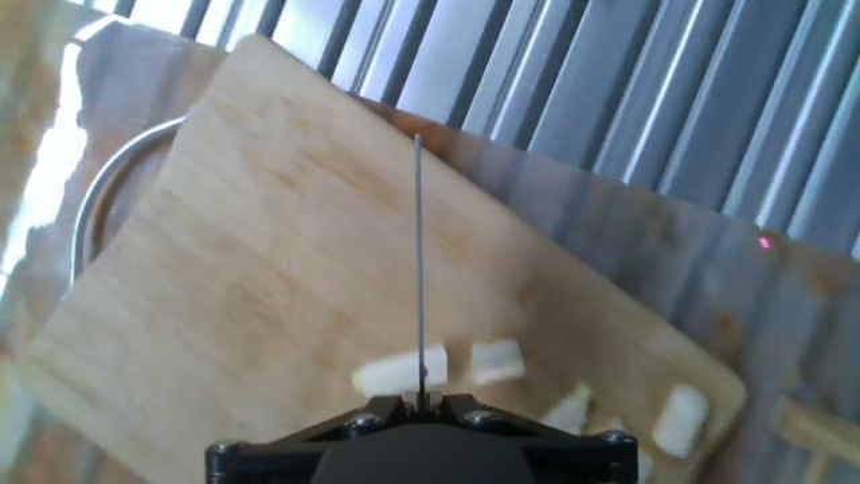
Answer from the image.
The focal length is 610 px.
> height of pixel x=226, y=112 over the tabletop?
Approximately 18 mm
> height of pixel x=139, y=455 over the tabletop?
Approximately 15 mm
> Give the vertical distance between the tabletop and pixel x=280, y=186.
Approximately 18 mm
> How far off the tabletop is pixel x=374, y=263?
Approximately 17 mm
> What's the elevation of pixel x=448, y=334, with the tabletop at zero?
Approximately 17 mm
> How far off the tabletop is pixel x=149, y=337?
Approximately 16 mm
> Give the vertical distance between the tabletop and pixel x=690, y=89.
Approximately 0 mm
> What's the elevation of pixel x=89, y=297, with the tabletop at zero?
Approximately 16 mm
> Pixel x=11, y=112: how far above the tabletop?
Approximately 0 mm
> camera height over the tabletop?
Approximately 347 mm
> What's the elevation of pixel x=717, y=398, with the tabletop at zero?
Approximately 18 mm
